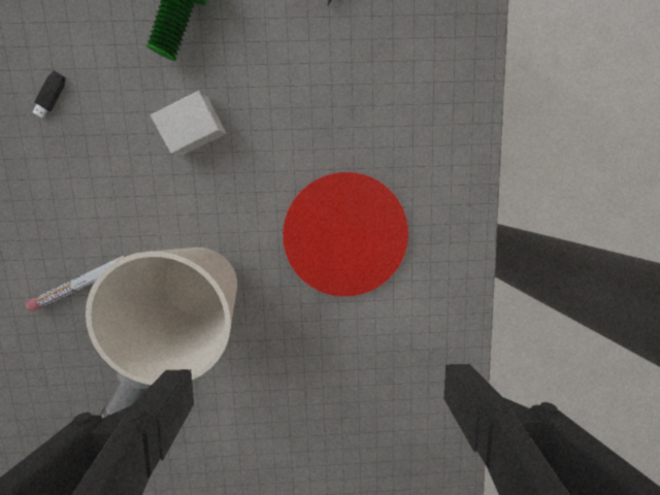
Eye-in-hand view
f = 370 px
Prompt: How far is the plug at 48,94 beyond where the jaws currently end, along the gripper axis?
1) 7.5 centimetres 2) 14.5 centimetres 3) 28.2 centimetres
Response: 2

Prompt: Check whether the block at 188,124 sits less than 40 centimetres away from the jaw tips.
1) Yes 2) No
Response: 1

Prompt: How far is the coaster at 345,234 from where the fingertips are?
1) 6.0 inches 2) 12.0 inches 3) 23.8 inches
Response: 1

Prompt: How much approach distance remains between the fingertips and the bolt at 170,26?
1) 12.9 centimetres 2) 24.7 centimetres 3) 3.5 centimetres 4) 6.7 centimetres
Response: 1

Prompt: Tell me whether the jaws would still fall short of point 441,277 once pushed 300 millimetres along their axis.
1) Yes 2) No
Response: 2

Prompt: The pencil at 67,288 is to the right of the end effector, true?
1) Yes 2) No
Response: 2

